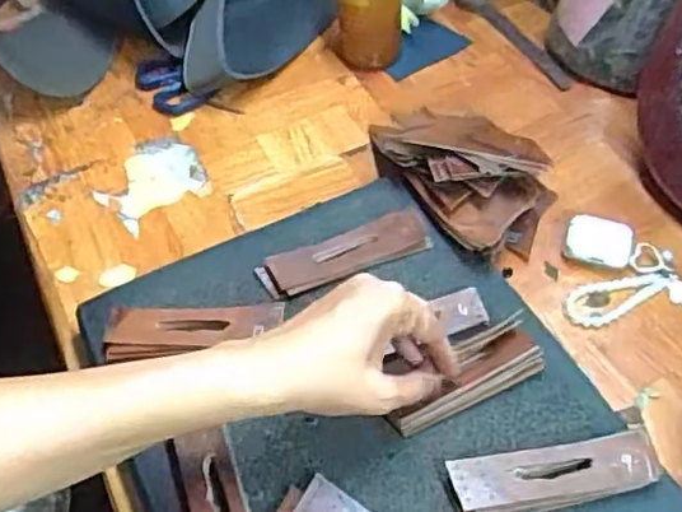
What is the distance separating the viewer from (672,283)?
1.888 feet

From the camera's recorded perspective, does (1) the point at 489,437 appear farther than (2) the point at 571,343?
No

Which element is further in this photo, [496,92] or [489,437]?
[496,92]

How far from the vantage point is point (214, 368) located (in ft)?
1.261

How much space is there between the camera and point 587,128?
2.284ft

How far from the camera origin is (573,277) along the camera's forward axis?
58.5cm

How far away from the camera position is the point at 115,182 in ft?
2.185

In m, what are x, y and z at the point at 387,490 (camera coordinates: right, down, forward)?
(0.029, 0.145, 0.455)

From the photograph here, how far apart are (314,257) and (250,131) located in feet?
0.637

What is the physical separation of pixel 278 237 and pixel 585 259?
24.6 cm

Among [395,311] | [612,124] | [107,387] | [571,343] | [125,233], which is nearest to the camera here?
[107,387]

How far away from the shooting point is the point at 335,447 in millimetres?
475

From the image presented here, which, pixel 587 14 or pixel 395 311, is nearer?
pixel 395 311

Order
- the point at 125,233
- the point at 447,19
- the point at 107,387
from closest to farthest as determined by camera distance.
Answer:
1. the point at 107,387
2. the point at 125,233
3. the point at 447,19

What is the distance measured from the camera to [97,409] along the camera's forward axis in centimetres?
36.3

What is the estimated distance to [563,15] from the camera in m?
0.709

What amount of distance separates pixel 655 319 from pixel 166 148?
17.87 inches

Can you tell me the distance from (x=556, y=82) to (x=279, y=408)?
19.27 inches

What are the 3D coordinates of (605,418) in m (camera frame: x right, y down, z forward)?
(0.173, 0.107, 0.482)

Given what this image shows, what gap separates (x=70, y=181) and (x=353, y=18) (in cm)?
31.1

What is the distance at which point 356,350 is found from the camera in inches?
15.86

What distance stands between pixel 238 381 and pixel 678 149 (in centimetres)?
41.0

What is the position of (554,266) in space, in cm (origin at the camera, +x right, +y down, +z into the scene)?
(17.1, 0.9, 59.0)
